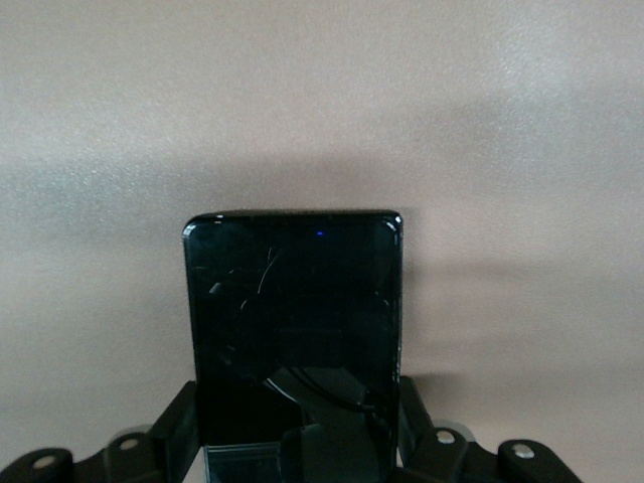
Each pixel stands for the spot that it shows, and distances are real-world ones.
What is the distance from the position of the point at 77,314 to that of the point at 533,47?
18.2 cm

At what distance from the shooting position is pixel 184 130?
0.128 m

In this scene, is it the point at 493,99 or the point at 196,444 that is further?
the point at 196,444

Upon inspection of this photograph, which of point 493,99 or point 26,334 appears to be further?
point 26,334

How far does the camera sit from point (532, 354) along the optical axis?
14.2 cm

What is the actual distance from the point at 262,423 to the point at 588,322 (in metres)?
0.121

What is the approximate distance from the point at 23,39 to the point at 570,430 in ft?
0.771

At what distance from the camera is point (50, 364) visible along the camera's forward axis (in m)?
0.150

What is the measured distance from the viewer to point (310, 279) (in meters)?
0.127

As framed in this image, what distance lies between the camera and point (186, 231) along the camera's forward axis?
12.6 centimetres

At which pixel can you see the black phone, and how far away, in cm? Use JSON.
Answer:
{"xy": [294, 343], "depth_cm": 13.2}

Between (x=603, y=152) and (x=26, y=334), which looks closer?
(x=603, y=152)

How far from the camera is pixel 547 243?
132mm

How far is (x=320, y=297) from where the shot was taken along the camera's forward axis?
0.128 metres

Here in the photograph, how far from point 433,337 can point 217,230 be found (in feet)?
0.278

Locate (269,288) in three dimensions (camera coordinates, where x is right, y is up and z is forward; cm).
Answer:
(-1.8, -1.4, 12.8)

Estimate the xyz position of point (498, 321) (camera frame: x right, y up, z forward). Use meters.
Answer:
(0.062, -0.027, 0.139)

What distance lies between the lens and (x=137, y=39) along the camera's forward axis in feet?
0.402
